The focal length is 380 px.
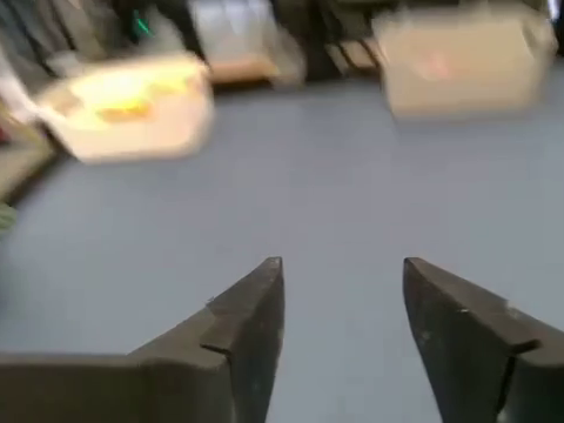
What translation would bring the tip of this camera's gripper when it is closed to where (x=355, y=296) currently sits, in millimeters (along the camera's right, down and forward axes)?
(37, 44, 176)

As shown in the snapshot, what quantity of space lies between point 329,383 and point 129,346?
5.96 inches

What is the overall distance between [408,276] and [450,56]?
533 millimetres

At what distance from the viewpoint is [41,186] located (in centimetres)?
52.1

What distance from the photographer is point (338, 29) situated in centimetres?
57.6

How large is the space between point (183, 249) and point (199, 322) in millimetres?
307

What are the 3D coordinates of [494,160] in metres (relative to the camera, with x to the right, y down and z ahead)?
(0.227, -0.055, 0.390)

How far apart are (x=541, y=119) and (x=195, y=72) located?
461 millimetres

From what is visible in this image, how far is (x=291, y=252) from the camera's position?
0.336m

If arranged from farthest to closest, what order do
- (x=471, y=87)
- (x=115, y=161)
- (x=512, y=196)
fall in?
(x=115, y=161) > (x=471, y=87) > (x=512, y=196)

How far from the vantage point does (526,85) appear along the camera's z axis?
1.393ft

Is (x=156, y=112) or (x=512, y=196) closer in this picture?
(x=512, y=196)

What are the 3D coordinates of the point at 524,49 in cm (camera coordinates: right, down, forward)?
(33.7, -22.5, 50.3)

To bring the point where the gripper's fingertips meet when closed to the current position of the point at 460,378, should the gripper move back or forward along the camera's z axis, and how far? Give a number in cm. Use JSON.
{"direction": "back", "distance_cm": 3.6}

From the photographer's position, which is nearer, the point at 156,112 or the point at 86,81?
the point at 156,112

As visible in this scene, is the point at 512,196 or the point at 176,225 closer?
the point at 512,196

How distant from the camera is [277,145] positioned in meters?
0.502

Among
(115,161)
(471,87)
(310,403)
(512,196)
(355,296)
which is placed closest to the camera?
(310,403)

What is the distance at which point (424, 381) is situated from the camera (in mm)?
223

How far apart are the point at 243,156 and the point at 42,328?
279 millimetres

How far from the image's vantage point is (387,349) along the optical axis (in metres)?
0.244

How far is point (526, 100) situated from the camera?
440mm

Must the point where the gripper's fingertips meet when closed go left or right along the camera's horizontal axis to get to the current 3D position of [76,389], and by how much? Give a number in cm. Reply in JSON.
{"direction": "left", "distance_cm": 3.7}

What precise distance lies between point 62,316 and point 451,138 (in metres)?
0.436

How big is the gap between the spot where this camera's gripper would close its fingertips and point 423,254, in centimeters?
21.9

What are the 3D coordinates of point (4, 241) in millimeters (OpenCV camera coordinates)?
(-298, 33, 431)

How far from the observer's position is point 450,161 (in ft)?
1.320
